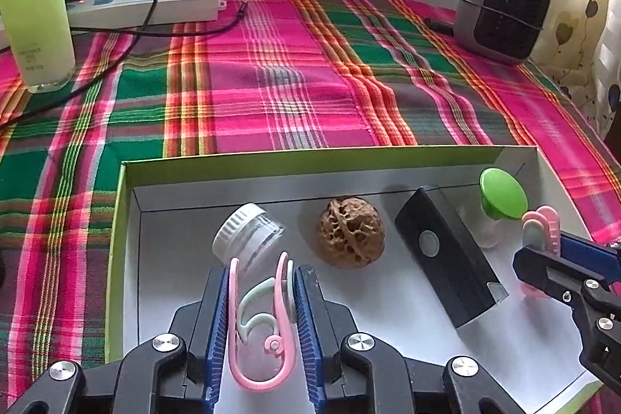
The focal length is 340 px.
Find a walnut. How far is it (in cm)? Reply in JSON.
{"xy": [352, 234], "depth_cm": 13.4}
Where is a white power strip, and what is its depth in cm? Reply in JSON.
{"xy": [144, 1], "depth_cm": 26.8}
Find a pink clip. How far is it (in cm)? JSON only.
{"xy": [260, 332], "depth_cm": 10.7}
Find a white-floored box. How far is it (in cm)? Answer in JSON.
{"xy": [127, 234], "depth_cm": 13.1}
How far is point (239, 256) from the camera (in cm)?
12.7
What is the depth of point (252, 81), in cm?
22.9
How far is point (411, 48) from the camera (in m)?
0.302
